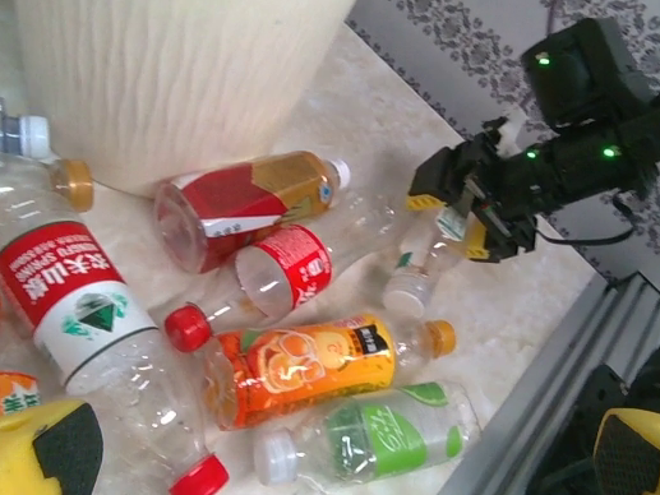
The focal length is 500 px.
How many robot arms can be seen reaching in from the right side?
There is one robot arm reaching in from the right.
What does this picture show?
Several empty plastic bottles lie on a pale surface beside a large cream-coloured container, while a black robotic gripper with yellow tips holds a small clear bottle.
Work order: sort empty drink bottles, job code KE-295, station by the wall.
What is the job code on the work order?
KE-295
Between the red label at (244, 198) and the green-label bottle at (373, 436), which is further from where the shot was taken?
The red label.
